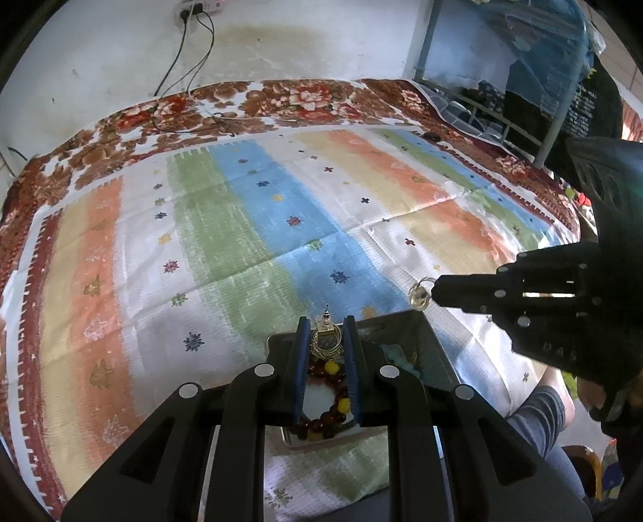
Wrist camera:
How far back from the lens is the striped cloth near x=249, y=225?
0.350m.
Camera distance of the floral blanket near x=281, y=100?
0.737m.
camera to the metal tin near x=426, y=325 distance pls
0.204m.
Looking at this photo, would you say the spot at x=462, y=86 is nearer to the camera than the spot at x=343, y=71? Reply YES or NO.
NO.
